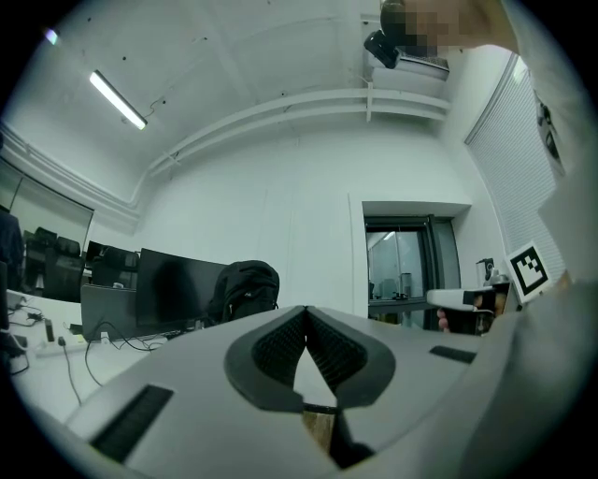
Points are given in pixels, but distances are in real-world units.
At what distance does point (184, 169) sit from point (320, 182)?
2543 millimetres

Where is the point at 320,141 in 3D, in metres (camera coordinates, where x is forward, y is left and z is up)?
(1.411, -0.223, 1.098)

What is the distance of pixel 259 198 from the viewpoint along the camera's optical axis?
1.349m

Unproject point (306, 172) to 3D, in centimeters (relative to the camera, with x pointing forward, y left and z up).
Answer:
(132.0, -4.7, 65.2)

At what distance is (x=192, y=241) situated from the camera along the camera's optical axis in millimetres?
1422

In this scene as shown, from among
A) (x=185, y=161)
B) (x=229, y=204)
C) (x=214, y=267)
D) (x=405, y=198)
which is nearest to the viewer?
(x=214, y=267)

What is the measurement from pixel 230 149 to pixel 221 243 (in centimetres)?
148.6

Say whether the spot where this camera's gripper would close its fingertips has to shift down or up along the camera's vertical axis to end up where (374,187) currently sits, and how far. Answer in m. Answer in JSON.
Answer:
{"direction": "up", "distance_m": 0.502}

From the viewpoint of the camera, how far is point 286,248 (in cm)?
114.3

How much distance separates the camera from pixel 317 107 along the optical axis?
1.189 m

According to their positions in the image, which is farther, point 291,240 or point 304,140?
point 304,140

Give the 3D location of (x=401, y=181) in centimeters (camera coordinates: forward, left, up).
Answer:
(108.5, -91.7, 51.8)

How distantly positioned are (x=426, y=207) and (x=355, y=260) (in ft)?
2.894

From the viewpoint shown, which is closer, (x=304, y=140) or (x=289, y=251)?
(x=289, y=251)

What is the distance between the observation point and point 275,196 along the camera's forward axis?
51.66 inches

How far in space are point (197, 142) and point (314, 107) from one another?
167.8cm

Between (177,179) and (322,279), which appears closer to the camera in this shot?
(322,279)

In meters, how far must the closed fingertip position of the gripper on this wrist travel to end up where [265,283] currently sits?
0.535

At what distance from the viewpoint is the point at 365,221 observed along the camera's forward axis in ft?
4.230

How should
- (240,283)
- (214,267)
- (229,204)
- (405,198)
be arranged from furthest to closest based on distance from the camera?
(229,204)
(405,198)
(214,267)
(240,283)

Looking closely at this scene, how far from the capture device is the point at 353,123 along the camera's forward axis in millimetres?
1411

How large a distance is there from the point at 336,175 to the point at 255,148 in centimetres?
117.4

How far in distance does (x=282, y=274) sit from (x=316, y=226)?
469 millimetres

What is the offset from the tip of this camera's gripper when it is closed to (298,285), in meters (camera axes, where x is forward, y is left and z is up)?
(0.928, 0.029, -0.307)

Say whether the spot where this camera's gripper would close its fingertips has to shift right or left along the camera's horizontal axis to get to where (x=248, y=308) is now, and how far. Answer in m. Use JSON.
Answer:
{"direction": "left", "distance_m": 0.231}

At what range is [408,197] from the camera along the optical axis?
1004 millimetres

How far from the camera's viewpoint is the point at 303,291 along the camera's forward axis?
1019 millimetres
